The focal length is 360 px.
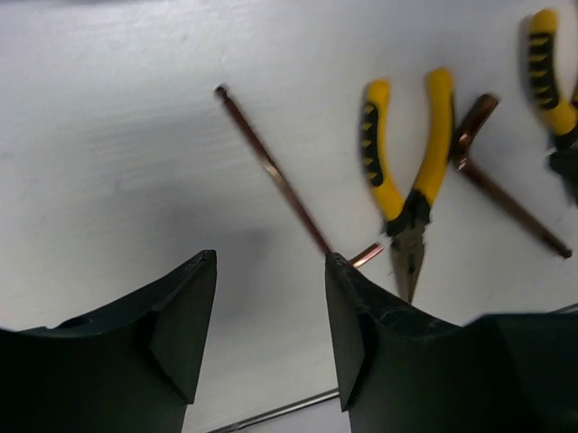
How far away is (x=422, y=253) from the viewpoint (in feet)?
0.800

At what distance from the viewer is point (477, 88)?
21.7 centimetres

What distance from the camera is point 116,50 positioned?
156 mm

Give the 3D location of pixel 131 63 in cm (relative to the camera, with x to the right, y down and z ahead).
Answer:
(-6.8, -7.1, 15.9)

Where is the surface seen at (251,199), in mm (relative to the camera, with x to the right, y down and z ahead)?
(-17, -11, 203)

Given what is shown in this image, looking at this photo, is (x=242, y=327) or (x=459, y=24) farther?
(x=242, y=327)

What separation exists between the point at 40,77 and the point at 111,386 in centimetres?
14.8

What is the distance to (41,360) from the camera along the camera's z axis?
47mm

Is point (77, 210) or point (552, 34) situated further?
point (552, 34)

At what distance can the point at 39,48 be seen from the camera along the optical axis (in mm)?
148

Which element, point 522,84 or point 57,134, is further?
point 522,84

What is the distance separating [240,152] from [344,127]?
0.061 meters

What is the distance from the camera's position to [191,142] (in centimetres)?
18.1

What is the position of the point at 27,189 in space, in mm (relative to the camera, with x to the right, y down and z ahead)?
(-122, -14, 167)

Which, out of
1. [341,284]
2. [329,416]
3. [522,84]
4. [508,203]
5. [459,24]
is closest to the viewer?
[341,284]

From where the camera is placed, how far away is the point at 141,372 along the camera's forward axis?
73mm

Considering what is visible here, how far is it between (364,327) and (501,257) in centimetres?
26.5

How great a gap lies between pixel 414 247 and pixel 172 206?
158mm

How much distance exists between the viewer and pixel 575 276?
328mm

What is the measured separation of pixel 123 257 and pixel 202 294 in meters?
0.092

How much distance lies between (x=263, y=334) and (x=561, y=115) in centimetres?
24.5

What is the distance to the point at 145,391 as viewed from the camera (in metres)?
0.076

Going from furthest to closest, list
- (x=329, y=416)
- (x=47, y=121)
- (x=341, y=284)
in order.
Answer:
1. (x=329, y=416)
2. (x=47, y=121)
3. (x=341, y=284)
